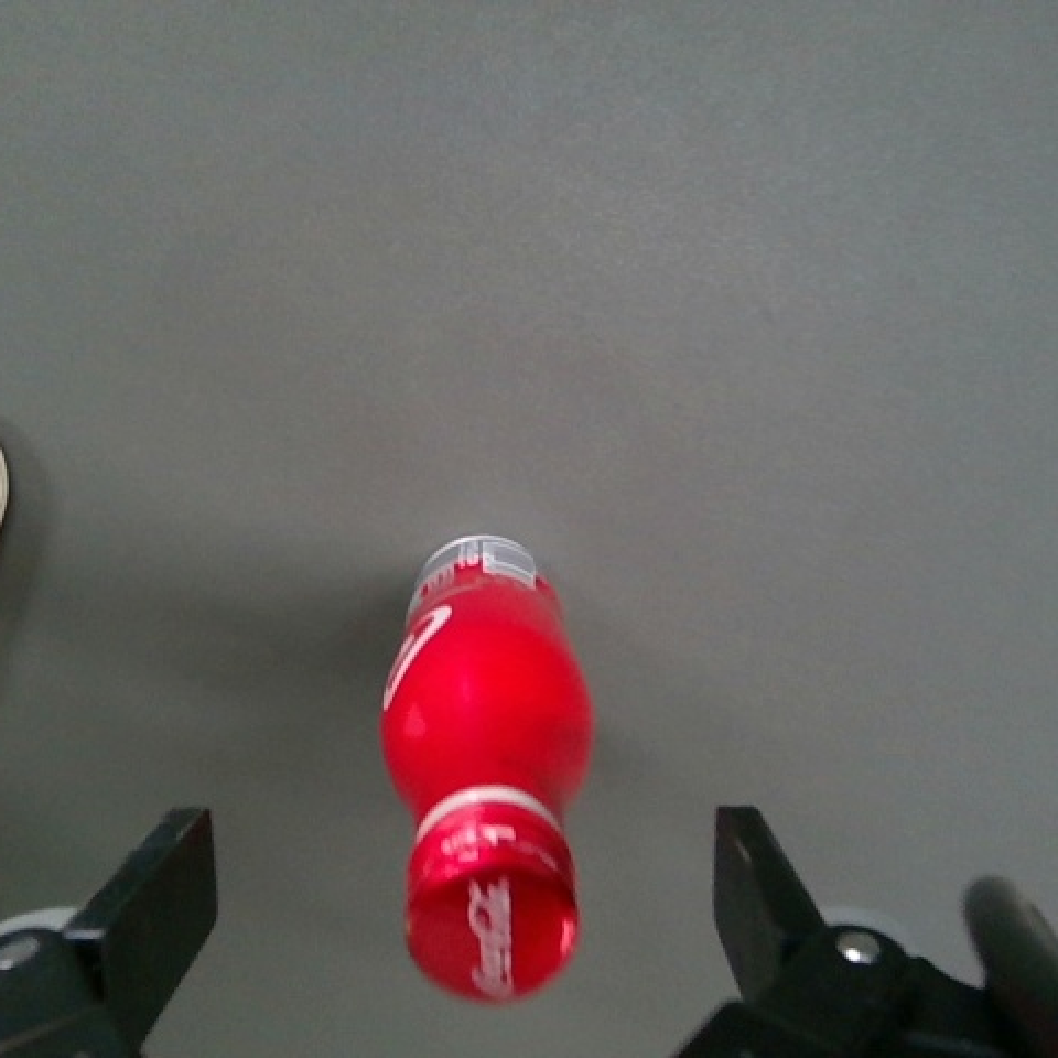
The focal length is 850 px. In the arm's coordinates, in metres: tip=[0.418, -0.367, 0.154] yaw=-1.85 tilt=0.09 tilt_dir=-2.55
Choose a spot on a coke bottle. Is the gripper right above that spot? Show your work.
Coke bottle: pixel (486, 717)
Where the gripper would land: (454, 822)
Gap right in the image ~ 0.006 m
Gap up in the image ~ 0.014 m
Image right, in the arm's axes = (cos(yaw), sin(yaw)) = (cos(-1.85), sin(-1.85)) = (-0.276, -0.961)
Image up, in the arm's axes = (-sin(yaw), cos(yaw)) = (0.961, -0.276)
Move = gap right * image right + gap up * image up = 0.006 * (-0.276, -0.961) + 0.014 * (0.961, -0.276) = (0.012, -0.010) m
New position = tip + move = (0.418, -0.367) + (0.012, -0.010) = (0.430, -0.377) m
Distance to move = sqrt(0.012**2 + (-0.010)**2) = 0.016 m
Lined up (within 0.02 m)? 0.016 < 0.02, so yes
